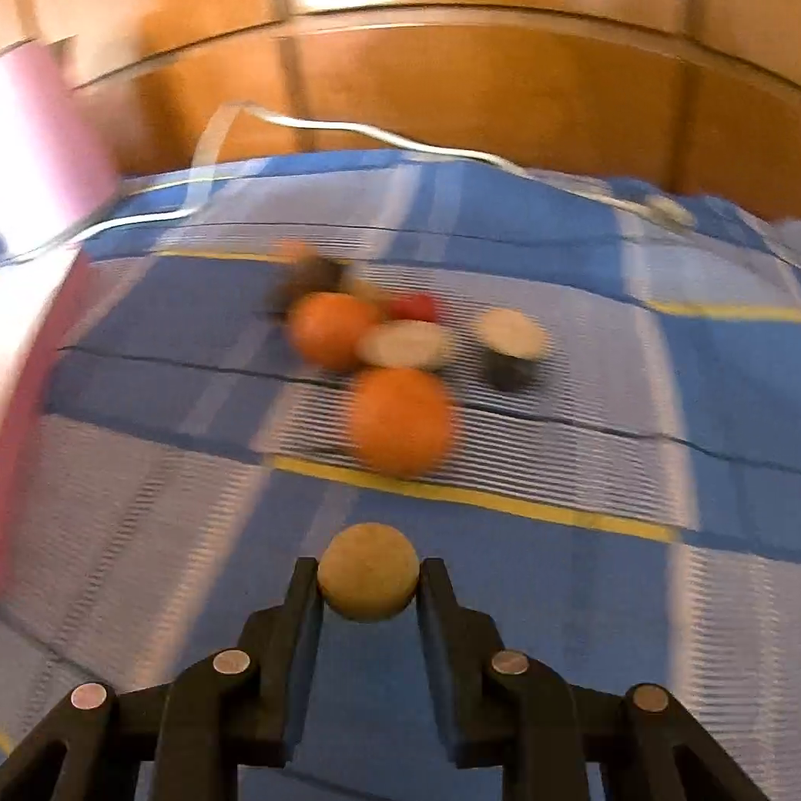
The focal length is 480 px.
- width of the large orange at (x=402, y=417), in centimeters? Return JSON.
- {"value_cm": 3.7}
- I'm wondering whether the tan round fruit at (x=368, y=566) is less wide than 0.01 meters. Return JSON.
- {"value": false}
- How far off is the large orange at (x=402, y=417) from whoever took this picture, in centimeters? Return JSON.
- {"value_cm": 15.8}
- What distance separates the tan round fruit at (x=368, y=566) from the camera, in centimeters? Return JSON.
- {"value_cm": 10.6}
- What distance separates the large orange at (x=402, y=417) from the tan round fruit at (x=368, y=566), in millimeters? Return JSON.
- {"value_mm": 65}
